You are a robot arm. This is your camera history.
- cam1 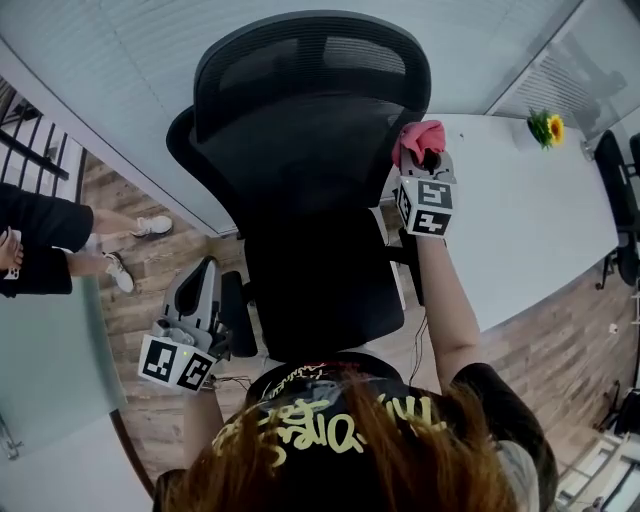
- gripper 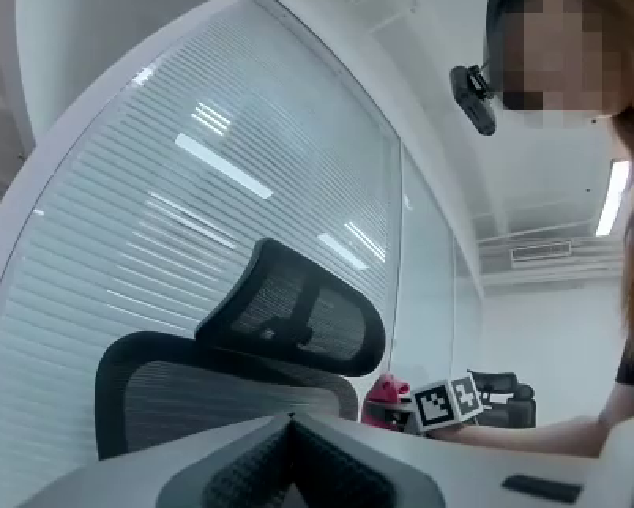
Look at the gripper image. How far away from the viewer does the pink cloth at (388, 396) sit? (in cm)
About 38.3 cm

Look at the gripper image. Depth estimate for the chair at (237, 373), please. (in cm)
About 33.0 cm

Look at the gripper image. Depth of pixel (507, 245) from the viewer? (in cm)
About 326.7 cm

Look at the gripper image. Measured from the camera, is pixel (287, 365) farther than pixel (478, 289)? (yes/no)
No

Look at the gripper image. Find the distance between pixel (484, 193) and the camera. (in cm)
About 280.6 cm

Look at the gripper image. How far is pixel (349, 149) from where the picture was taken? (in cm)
About 97.7 cm

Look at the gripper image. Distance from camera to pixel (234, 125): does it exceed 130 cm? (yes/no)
No

